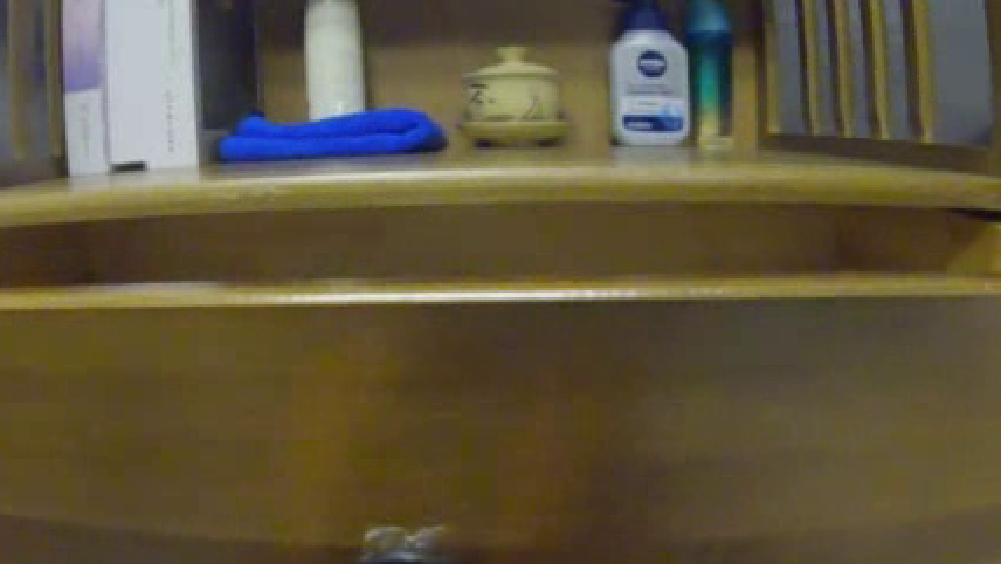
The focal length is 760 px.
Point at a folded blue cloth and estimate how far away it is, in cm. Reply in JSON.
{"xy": [330, 136], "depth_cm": 46.2}
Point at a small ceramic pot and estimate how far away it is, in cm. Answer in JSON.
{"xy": [513, 97], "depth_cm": 51.4}
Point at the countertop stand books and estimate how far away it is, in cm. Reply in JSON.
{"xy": [164, 5], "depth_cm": 42.5}
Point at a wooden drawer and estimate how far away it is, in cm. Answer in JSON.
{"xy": [457, 438], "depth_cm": 13.7}
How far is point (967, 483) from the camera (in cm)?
13.5
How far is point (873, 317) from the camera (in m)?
0.127
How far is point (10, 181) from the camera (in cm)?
40.5
